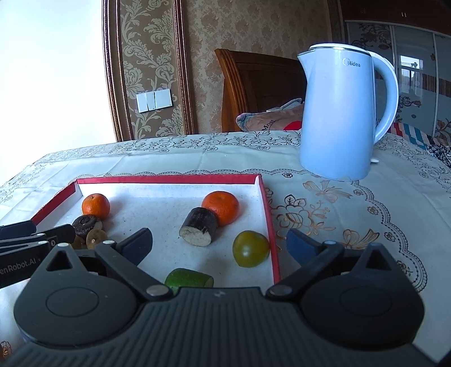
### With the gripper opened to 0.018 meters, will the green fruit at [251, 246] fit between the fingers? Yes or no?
no

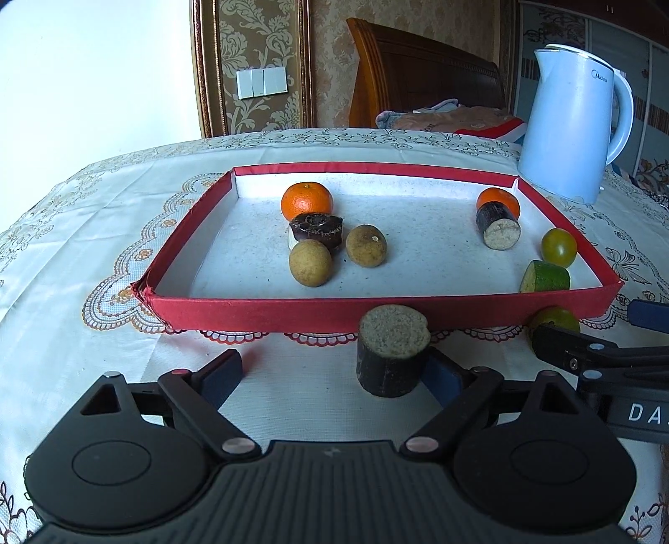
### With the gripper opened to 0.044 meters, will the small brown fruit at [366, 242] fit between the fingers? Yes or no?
yes

